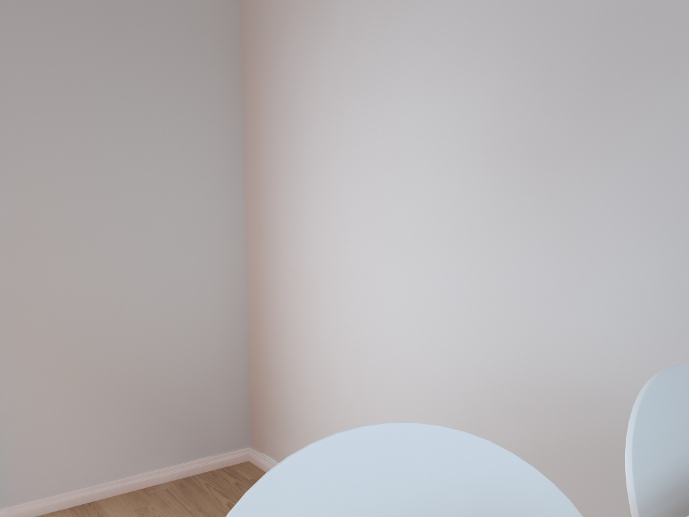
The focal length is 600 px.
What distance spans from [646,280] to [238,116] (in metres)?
1.99

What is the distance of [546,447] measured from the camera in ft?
4.90

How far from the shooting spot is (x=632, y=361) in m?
1.30

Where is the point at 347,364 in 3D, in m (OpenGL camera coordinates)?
(0.08, -0.41, -2.18)

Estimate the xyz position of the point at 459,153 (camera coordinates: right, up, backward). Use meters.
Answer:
(0.38, 0.28, -1.70)

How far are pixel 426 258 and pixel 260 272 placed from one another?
1076 mm

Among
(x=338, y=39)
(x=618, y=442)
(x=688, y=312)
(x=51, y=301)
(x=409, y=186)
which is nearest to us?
(x=688, y=312)

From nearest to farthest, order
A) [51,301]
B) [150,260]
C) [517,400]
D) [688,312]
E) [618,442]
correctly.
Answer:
[688,312] < [618,442] < [517,400] < [51,301] < [150,260]

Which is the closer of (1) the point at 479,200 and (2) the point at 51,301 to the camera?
(1) the point at 479,200

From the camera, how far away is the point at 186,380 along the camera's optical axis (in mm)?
2658

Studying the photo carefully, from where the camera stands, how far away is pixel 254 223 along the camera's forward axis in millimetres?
2737

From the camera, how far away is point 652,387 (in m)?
0.83

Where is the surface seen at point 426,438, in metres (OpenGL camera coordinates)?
(0.11, -0.20, -0.64)

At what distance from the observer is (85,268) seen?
2406mm

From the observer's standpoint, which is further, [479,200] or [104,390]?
[104,390]

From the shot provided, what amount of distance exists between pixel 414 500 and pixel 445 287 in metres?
1.18

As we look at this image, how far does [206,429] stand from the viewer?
2714mm

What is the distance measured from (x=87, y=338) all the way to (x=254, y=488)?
2038 millimetres

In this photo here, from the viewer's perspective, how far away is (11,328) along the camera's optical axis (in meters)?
2.26

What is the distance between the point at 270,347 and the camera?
2652 mm

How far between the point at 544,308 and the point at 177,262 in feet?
5.43

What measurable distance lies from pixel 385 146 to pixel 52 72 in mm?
1358

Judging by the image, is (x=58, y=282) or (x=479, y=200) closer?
(x=479, y=200)
